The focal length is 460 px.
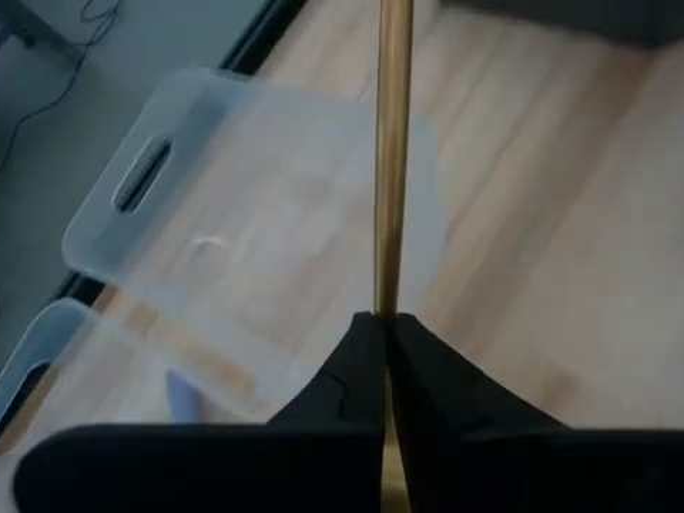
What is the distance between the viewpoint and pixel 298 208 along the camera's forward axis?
1.013 feet

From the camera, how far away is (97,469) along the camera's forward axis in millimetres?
35

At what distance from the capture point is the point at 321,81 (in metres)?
0.35

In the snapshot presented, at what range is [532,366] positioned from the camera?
0.22 metres

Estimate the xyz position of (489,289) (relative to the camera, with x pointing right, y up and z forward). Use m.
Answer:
(0.077, -0.018, 0.240)

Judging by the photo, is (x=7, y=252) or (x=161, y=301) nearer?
(x=161, y=301)

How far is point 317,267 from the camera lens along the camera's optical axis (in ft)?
0.94

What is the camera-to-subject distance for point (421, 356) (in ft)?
0.27

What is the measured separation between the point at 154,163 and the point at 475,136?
208 millimetres

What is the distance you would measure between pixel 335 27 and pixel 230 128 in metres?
0.12

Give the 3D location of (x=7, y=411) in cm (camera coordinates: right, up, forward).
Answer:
(-21.2, -9.8, 29.3)

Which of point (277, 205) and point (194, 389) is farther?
point (277, 205)

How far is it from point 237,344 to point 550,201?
0.657 feet

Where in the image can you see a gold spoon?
[391, 157]

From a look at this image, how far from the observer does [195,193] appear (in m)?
0.35

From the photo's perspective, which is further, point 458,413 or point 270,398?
point 270,398

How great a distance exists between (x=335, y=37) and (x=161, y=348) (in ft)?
0.87

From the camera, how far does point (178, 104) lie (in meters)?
0.30
